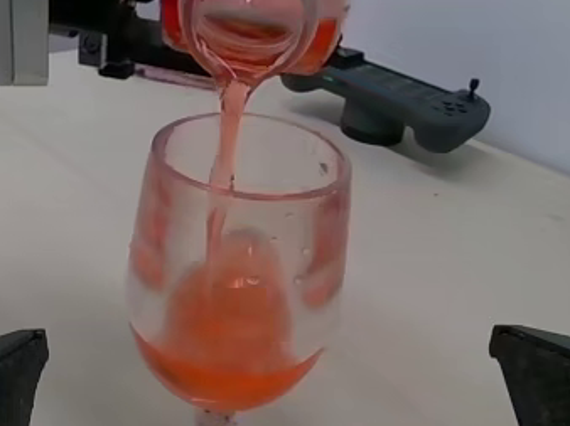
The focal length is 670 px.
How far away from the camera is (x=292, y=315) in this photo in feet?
0.713

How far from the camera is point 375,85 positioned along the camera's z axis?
26.63 inches

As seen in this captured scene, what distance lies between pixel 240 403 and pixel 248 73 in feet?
0.367

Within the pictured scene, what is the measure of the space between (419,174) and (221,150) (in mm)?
448

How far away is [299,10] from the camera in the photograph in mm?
207

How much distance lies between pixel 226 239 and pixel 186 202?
16 millimetres

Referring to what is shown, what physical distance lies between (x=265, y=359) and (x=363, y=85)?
0.490 metres

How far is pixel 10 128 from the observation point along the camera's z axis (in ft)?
1.951

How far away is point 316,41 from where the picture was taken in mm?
216

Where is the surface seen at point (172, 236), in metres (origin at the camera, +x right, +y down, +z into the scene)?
(-0.034, 0.007, 0.202)

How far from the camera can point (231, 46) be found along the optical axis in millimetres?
203

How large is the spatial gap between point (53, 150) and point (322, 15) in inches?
16.22

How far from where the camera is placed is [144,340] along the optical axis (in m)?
0.222

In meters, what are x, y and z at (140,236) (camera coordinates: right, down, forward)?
(-0.047, 0.008, 0.214)

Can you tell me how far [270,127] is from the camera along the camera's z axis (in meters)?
0.225

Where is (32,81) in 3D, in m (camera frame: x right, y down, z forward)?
(-0.075, -0.039, 0.194)

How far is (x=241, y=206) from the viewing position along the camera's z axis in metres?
0.193
